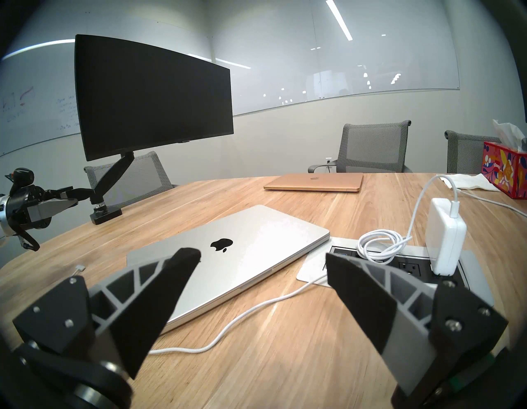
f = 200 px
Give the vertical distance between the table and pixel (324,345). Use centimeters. ~0.0 centimetres
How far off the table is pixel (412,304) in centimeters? ~13.0 centimetres
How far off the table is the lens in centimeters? ~18.8 centimetres
